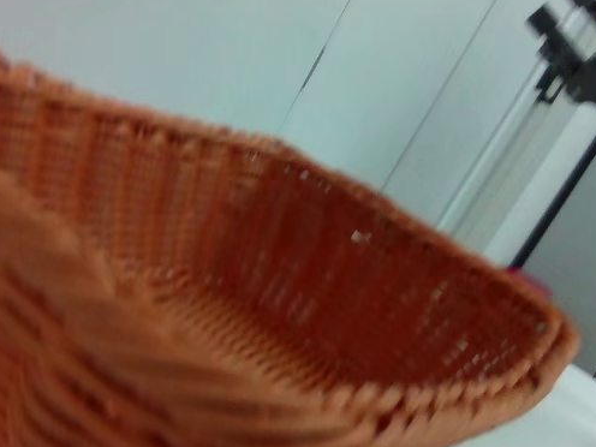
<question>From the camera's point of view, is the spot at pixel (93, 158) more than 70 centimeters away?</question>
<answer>No.</answer>
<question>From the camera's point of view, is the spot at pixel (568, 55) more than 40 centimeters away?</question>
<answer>Yes.</answer>
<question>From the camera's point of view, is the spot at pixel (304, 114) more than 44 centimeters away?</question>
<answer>Yes.</answer>
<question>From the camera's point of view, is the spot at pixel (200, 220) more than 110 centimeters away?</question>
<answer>No.</answer>
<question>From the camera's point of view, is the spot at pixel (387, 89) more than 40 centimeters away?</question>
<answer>Yes.</answer>
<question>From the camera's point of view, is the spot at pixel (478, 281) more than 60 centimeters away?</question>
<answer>No.</answer>
